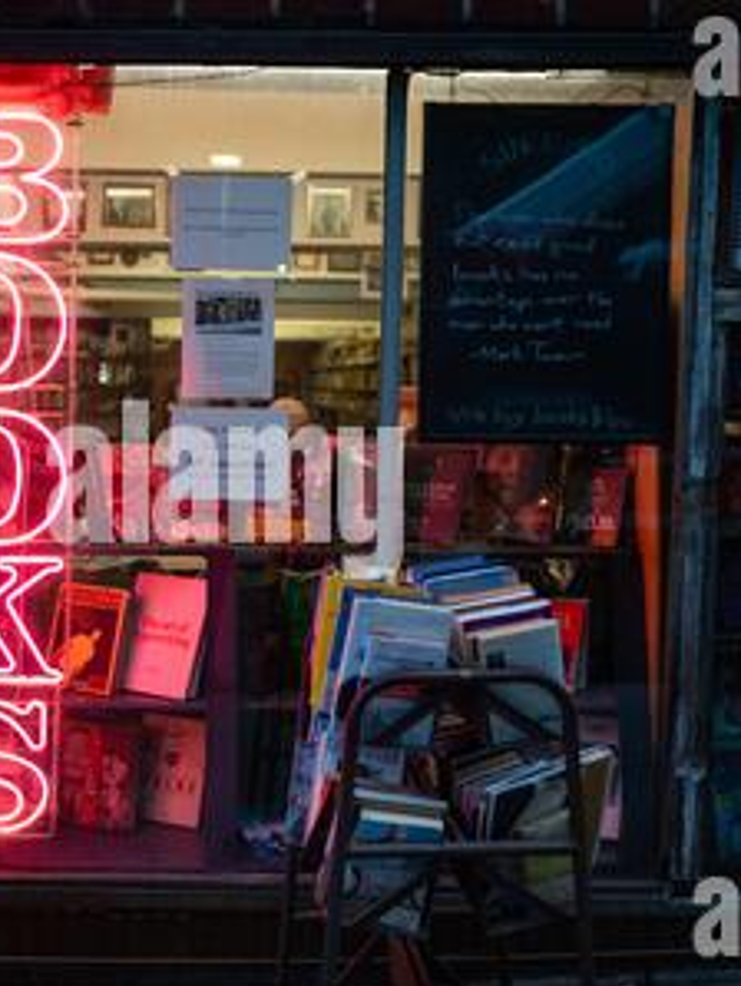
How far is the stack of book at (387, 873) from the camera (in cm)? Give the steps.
Edge pixels: (418, 794), (386, 931)
Real size ≈ 31.0 cm
Size in the image = √((418 − 386)² + (931 − 794)²) = 141 px
Focal length ≈ 1520 px
Distance from the camera = focal length × real size / size in the image = 1520 × 31.0 / 141 = 334.2 cm
